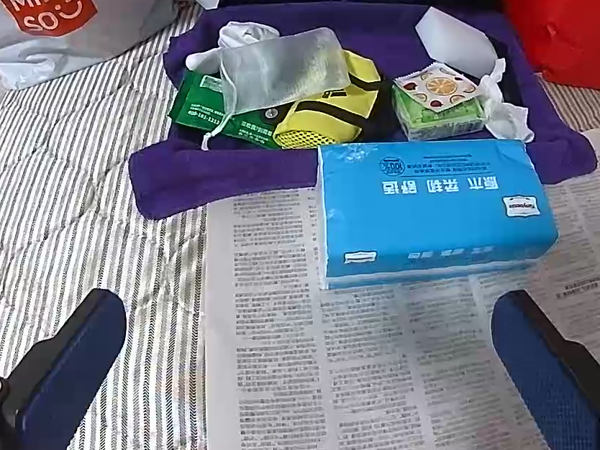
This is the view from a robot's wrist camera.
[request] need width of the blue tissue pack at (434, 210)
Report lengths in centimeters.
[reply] 9.2 centimeters
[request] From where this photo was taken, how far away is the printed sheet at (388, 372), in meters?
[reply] Approximately 0.255 meters.
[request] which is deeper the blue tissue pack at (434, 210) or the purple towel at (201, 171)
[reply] the purple towel
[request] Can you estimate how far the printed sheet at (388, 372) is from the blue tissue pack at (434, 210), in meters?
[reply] Close to 0.107 meters.
